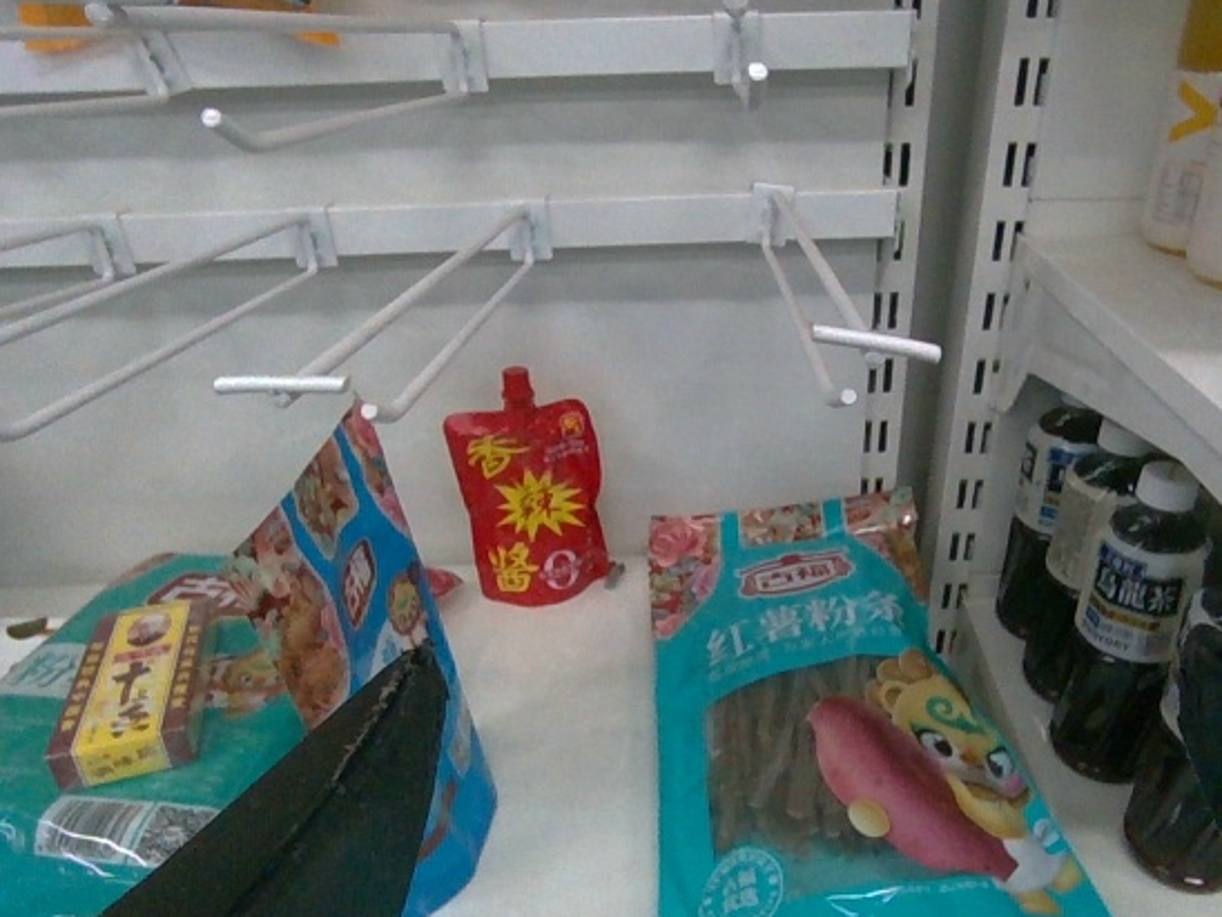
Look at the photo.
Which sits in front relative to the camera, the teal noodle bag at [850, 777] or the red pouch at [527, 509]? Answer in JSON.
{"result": "teal noodle bag"}
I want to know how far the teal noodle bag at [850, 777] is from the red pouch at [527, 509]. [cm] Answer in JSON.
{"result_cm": 29.3}
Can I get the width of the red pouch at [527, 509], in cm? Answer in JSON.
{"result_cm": 9.5}
